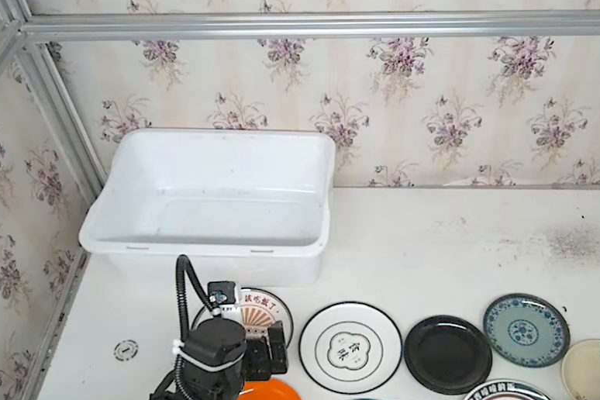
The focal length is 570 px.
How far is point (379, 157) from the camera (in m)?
1.239
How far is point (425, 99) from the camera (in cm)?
115.3
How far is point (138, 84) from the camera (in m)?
1.116
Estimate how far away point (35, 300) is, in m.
1.032
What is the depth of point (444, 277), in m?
1.106
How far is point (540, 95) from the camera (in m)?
1.137
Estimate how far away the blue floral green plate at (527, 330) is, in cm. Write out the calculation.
Edges: (488, 306), (566, 354)
Physical span ≈ 15.3 cm
Span in the image = √((566 - 488)² + (354 - 306)²) = 92 px
Distance = focal length · physical span / span in the image = 570 · 15.3 / 92 = 94.8 cm
